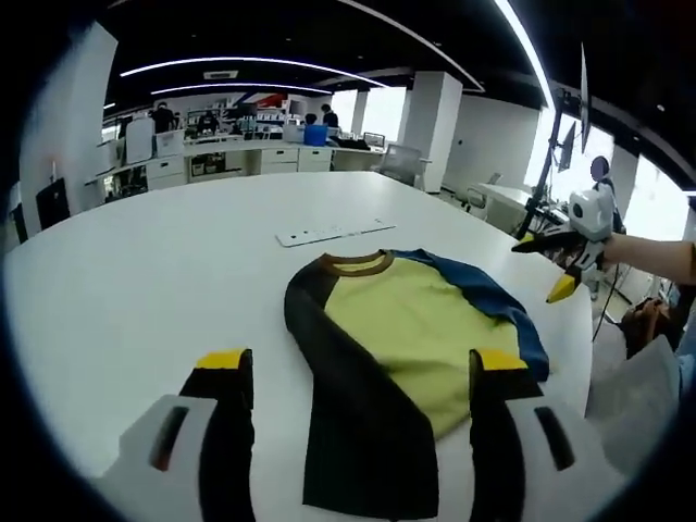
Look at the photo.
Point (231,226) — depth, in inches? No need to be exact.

18 in.

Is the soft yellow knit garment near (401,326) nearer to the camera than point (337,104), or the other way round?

The soft yellow knit garment near (401,326).

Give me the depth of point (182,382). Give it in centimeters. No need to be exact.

15 cm.

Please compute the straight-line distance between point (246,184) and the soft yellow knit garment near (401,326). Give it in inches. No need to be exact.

29 in.

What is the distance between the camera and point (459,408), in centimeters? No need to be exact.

16 cm.

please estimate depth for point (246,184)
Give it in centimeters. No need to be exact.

73 cm.

